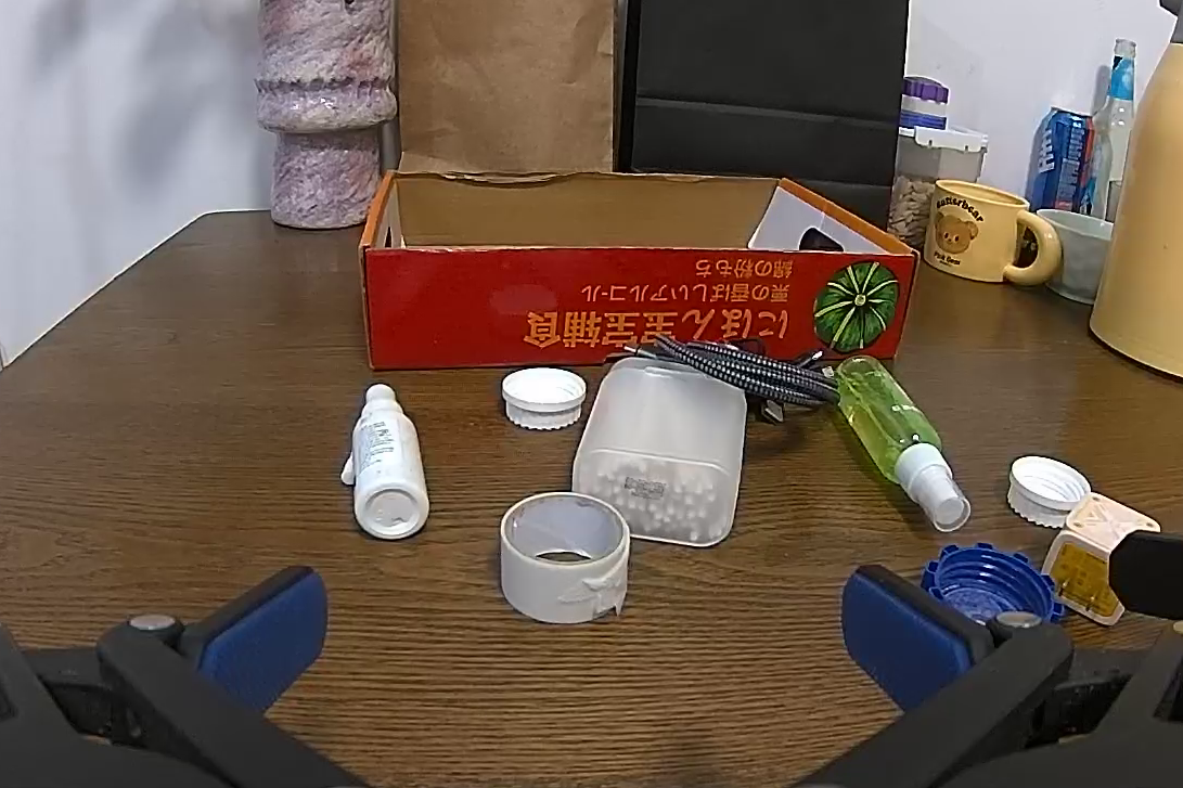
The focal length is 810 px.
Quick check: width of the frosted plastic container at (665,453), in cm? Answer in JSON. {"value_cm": 6.2}
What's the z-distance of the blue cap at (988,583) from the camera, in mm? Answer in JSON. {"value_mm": 267}
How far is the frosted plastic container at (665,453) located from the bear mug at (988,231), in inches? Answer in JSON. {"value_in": 20.4}
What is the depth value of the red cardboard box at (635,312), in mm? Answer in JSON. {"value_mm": 448}
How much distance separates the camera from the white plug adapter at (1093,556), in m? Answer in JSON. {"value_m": 0.259}
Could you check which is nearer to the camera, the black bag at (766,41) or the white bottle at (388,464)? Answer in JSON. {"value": "white bottle"}
